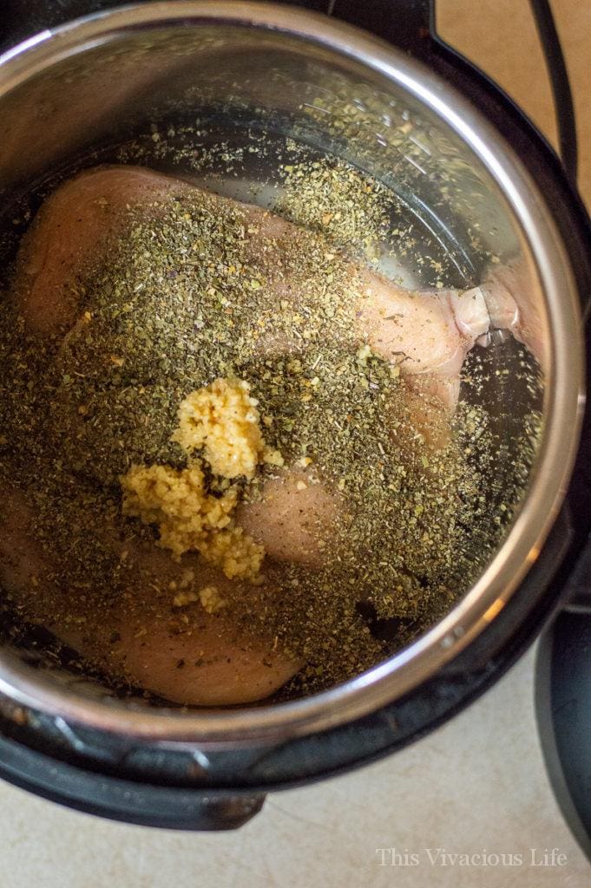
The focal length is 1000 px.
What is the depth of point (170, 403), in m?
0.41
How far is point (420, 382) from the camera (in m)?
0.42
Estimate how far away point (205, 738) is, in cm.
33.2
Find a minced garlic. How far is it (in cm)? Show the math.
Position in the image: (192, 517)
Edge pixels: (130, 471), (259, 568)
Apparent span = √((259 - 130)² + (568 - 471)²) = 161 px
Actual span ≈ 6.5 cm
Distance = focal length · actual span / apparent span = 1000 · 6.5 / 161 = 40.4 cm
